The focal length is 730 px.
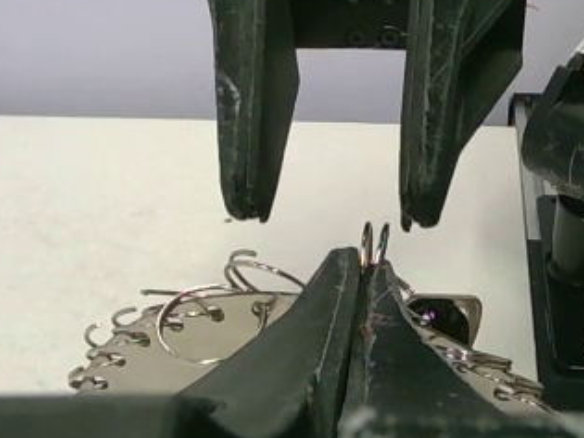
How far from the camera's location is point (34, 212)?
2.148ft

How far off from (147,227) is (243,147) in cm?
46.5

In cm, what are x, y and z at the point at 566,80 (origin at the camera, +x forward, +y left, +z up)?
(42.5, -16.7, 8.4)

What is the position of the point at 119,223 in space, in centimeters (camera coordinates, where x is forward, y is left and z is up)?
(62.7, 14.1, -0.3)

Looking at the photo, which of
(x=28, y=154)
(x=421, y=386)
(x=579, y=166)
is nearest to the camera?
(x=421, y=386)

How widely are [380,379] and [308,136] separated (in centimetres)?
65.9

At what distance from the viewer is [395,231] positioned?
22.84 inches

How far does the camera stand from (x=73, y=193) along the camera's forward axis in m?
0.677

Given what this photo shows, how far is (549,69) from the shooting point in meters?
0.732

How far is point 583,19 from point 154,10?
45.0 cm

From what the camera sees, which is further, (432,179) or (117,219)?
(117,219)

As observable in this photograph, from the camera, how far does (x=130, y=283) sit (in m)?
0.557

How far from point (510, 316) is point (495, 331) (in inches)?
0.75

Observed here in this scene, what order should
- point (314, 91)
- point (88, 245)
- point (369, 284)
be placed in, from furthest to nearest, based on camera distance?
1. point (314, 91)
2. point (88, 245)
3. point (369, 284)

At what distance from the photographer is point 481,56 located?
170 mm

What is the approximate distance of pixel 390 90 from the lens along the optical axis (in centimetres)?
78.4

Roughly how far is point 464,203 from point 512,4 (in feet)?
1.476

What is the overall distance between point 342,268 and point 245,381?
0.168ft

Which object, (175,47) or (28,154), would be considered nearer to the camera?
(28,154)

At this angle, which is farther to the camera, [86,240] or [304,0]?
[86,240]

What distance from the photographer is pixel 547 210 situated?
0.569 metres

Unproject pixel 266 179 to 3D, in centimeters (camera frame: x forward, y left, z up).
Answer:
(17.0, 0.6, 0.9)

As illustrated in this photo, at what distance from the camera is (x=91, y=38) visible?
83.4 cm
